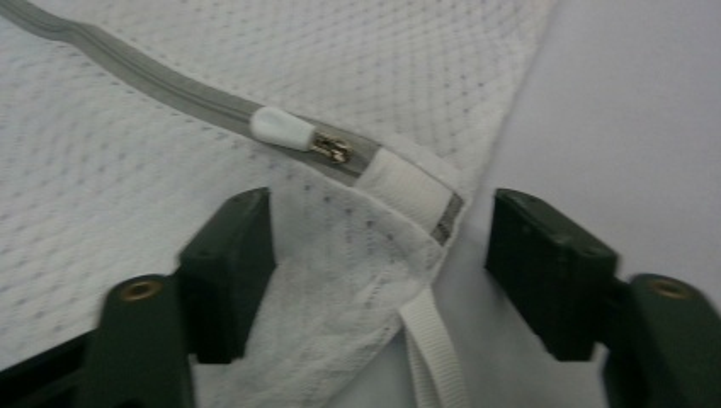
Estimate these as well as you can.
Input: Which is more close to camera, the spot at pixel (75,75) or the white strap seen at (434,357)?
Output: The white strap seen at (434,357).
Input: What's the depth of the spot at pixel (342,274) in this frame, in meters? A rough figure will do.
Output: 0.09 meters.
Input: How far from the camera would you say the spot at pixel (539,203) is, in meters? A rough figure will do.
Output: 0.08 meters.
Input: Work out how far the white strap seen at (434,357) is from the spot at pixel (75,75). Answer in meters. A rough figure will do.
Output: 0.16 meters.
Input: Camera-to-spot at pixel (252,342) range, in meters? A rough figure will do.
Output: 0.09 meters.
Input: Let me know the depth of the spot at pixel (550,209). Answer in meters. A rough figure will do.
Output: 0.08 meters.
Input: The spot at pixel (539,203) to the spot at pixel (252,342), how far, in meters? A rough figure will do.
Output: 0.07 meters.
